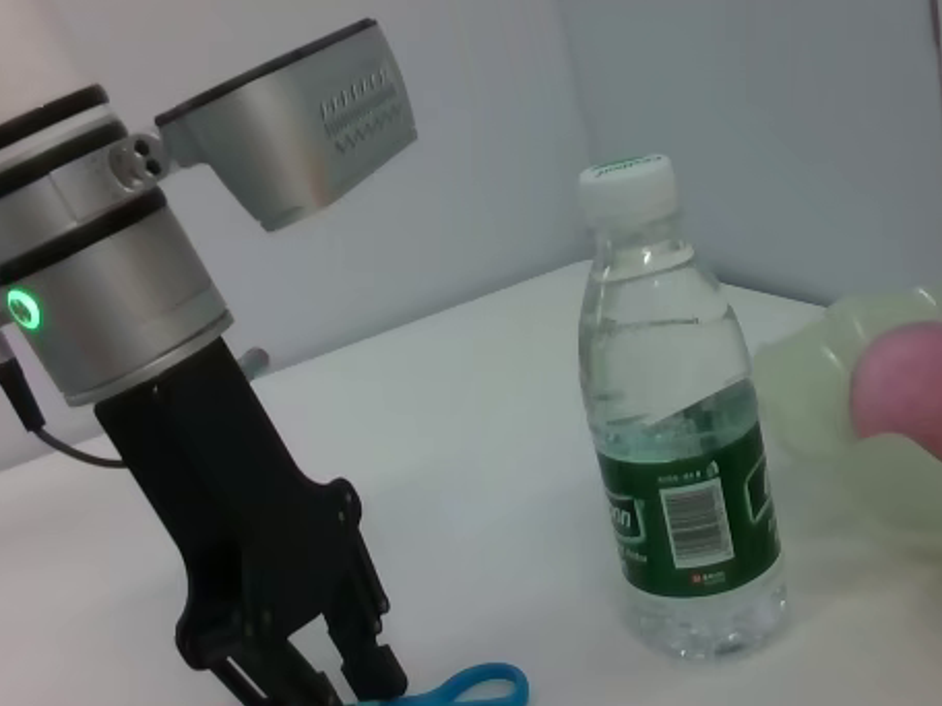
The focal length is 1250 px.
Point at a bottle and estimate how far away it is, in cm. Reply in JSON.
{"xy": [666, 360], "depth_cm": 41.6}
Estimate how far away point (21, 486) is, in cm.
76.6
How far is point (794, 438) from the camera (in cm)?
52.8
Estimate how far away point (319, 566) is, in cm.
41.0
